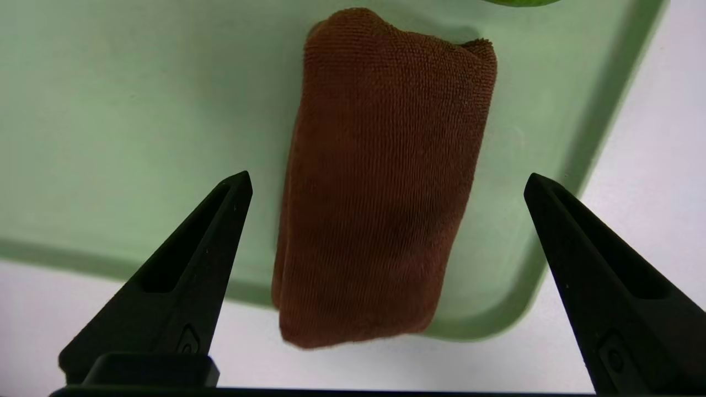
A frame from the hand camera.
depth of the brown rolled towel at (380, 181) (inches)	5
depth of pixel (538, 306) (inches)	8
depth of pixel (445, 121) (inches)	5
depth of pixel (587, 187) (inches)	7
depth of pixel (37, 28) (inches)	7
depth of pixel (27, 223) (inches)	8
